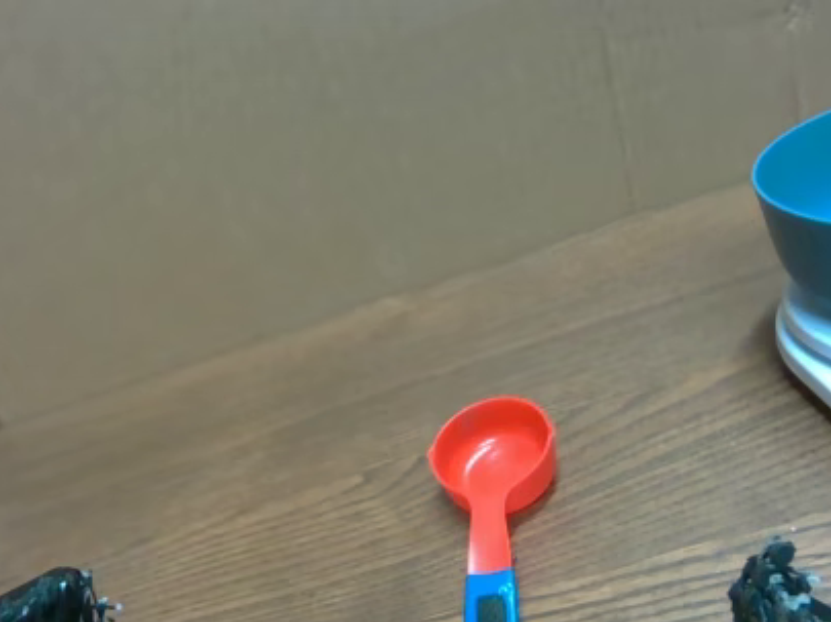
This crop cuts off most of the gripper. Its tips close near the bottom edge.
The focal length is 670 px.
- Along the line the hand is pointing, how far ahead of the fingertips does the orange-red scoop at pixel <491, 452> lie?
a) 42.9 centimetres
b) 23.1 centimetres
c) 79.6 centimetres
d) 147.7 centimetres
- b) 23.1 centimetres
- Which way, and how far, should the hand shift sideways to be centered on the orange-red scoop at pixel <491, 452>?
a) right: 3.7 centimetres
b) left: 3.7 centimetres
- a) right: 3.7 centimetres
